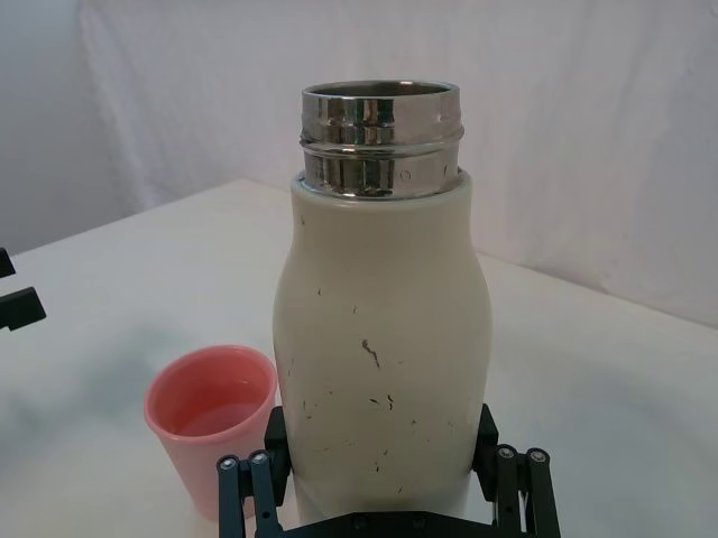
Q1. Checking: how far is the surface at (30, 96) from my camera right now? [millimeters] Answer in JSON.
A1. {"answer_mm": 821}

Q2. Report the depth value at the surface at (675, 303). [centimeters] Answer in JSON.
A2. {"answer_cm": 40.3}

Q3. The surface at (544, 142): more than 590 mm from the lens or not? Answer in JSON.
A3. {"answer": false}

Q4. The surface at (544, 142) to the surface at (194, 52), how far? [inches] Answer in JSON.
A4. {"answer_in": 21.5}

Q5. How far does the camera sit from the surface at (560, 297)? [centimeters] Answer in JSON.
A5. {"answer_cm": 44.2}

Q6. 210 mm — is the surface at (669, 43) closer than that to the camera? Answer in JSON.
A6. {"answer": false}

